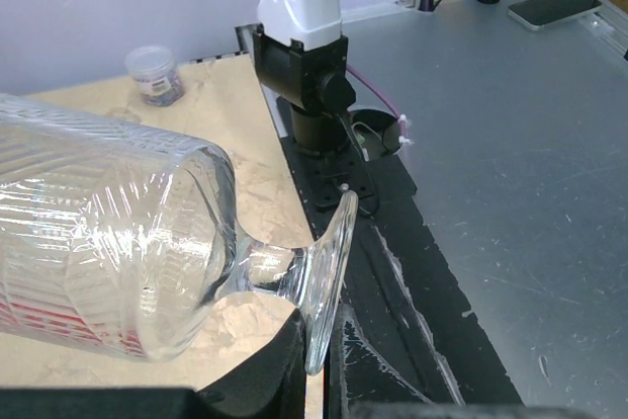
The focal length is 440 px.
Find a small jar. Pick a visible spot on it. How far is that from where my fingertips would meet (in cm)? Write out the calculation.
Where the fingertips would meet: at (326, 316), depth: about 14.8 cm
Small jar: at (151, 62), depth: about 54.9 cm
Forward = object depth - fingertip depth = 54.9 - 14.8 = 40.1 cm
Right of the fingertips: about -24.4 cm
Down from the fingertips: about -25.5 cm
Total distance = sqrt(forward^2 + right^2 + down^2) = sqrt(40.1^2 + (-24.4)^2 + (-25.5)^2) = 53.4 cm
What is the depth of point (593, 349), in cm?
37.0
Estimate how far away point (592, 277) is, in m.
0.411
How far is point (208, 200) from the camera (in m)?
0.114
